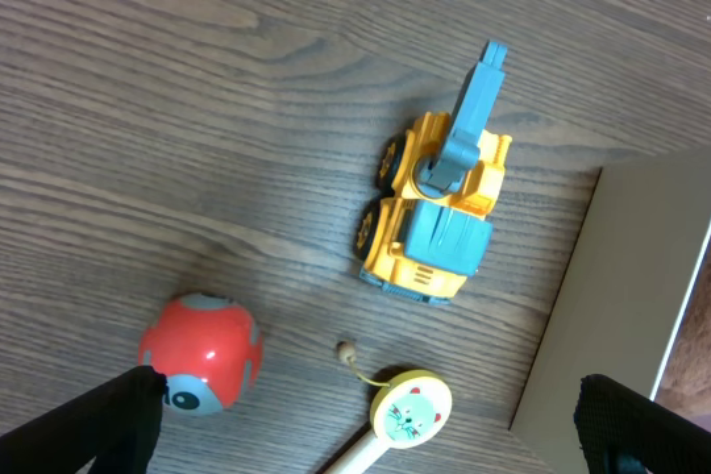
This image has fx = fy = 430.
Prompt: Making a two-panel strip of the ball seen at x=202, y=354 and the excavator seen at x=436, y=216 arranged as they are in the photo, which panel goes on the left, the ball seen at x=202, y=354 or the excavator seen at x=436, y=216? Format: JSON
Response: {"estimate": "the ball"}

Prompt: If this image were rotated 180 degrees, on which side of the rattle seen at x=408, y=408 would the ball seen at x=202, y=354 be, left or right? Format: JSON
Response: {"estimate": "right"}

